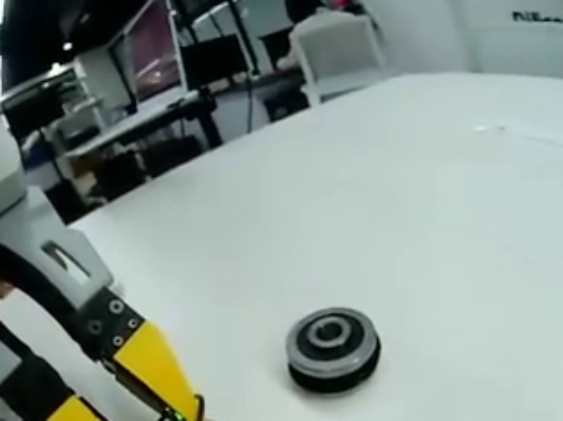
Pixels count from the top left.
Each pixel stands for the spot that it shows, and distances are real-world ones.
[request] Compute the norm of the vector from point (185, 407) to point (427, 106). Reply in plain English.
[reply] Going straight from point (185, 407) to point (427, 106) covers 0.655 meters.
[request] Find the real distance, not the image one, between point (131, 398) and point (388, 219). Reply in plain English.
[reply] A string stretched from point (131, 398) to point (388, 219) would measure 0.222 meters.
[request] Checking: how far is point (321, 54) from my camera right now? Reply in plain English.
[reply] The image puts point (321, 54) at a depth of 1.891 meters.
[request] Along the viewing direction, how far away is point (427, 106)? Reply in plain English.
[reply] From where the picture was taken, point (427, 106) is about 0.637 meters away.
